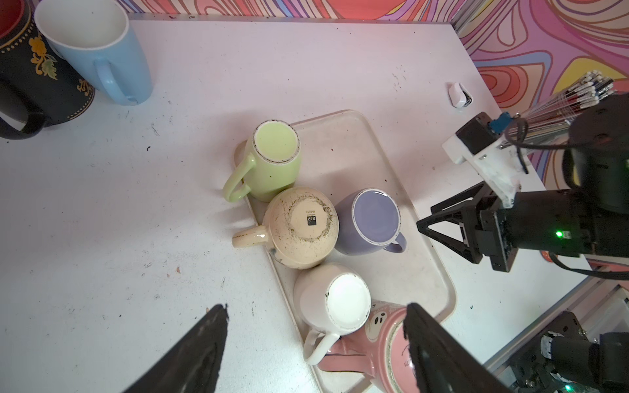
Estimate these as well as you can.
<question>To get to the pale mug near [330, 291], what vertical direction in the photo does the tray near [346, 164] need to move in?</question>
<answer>Down</answer>
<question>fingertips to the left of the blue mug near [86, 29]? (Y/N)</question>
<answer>N</answer>
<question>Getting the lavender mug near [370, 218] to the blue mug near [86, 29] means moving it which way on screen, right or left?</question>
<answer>Left</answer>
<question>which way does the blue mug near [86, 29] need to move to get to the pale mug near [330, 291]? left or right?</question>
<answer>Right</answer>
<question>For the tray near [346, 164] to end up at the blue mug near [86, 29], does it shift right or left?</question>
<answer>Left</answer>
